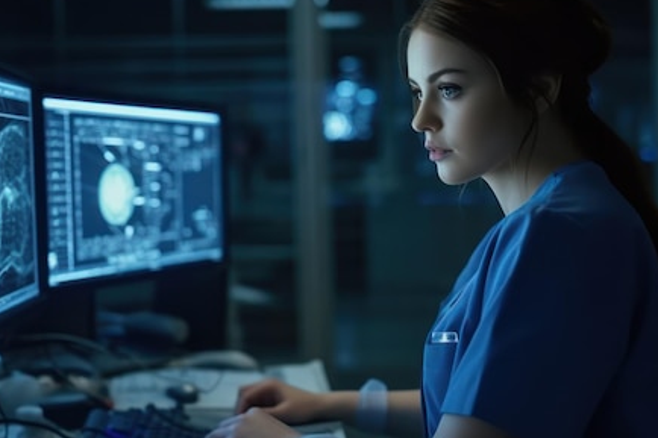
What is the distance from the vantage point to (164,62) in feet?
19.7

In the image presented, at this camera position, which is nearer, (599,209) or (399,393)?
(599,209)

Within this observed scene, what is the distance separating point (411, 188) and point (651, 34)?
6.21 feet

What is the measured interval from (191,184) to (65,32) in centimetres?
372

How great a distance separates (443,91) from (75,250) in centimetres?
87

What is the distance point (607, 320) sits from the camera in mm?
907

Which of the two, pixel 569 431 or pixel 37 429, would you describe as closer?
pixel 569 431

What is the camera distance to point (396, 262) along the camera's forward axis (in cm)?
611

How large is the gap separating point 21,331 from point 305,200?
2.82m

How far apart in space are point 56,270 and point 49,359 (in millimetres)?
249

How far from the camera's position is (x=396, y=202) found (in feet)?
19.5

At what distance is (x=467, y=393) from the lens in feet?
2.97

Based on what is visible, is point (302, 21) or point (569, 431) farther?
point (302, 21)

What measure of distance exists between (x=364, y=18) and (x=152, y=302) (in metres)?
4.81

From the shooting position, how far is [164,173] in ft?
6.12

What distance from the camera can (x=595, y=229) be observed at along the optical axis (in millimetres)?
925

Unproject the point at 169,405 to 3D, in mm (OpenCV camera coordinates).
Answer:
(-292, 341, 1599)

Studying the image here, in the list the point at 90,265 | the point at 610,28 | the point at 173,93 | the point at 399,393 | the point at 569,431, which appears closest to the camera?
the point at 569,431

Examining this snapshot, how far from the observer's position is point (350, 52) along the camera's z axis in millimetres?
6367

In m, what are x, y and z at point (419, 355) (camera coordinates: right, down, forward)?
(0.57, 0.86, 5.49)

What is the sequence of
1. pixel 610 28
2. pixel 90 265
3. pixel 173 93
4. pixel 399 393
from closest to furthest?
pixel 610 28, pixel 399 393, pixel 90 265, pixel 173 93

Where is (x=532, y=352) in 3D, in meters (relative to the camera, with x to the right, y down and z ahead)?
(0.21, 0.14, 0.89)

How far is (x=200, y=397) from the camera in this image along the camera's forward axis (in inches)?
65.8
